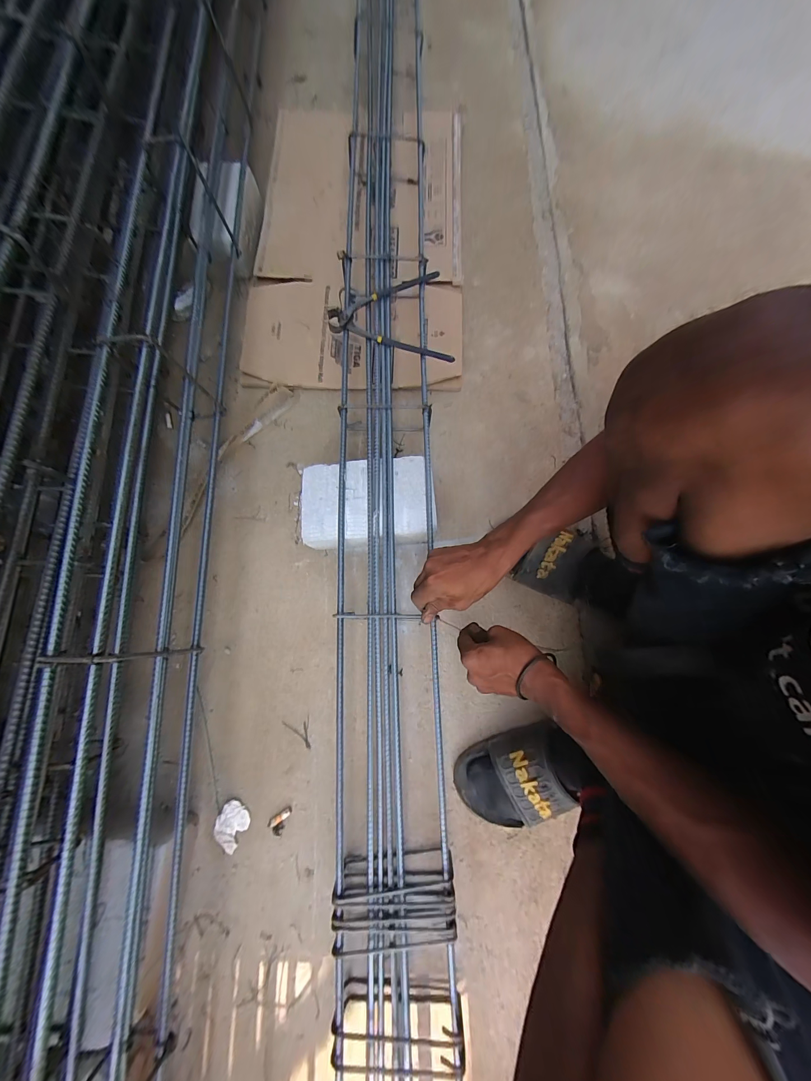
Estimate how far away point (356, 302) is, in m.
0.547
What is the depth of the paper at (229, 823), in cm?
48.1
